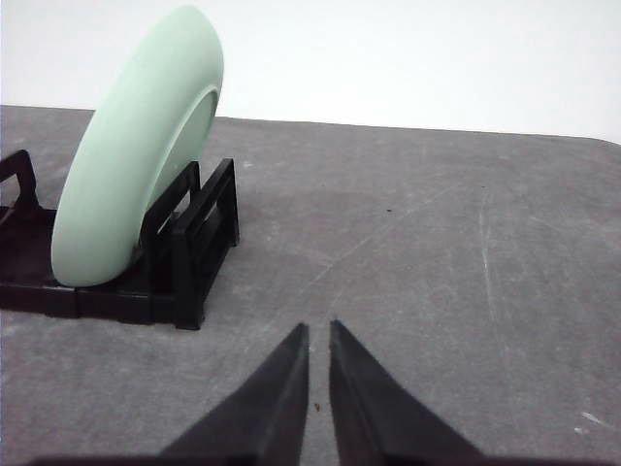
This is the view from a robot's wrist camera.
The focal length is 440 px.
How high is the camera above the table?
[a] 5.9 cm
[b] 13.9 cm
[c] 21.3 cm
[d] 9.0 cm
[c]

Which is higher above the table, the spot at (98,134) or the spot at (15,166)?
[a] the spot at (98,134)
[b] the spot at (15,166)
[a]

